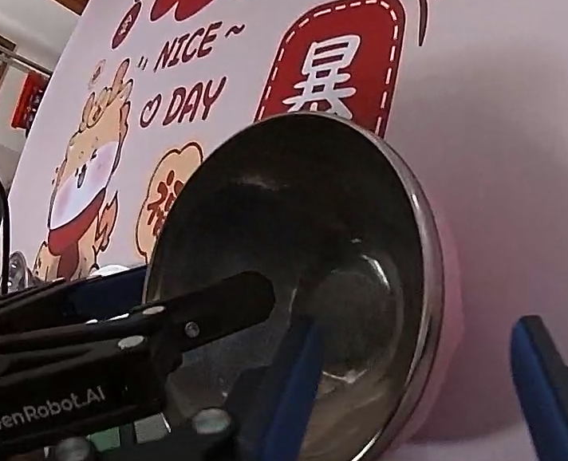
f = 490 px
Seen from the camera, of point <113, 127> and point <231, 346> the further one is point <113, 127>.
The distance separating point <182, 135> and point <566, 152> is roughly 26.2 centimetres.
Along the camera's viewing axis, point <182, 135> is 34.3 centimetres out.
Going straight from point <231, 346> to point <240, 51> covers 21.7 centimetres.
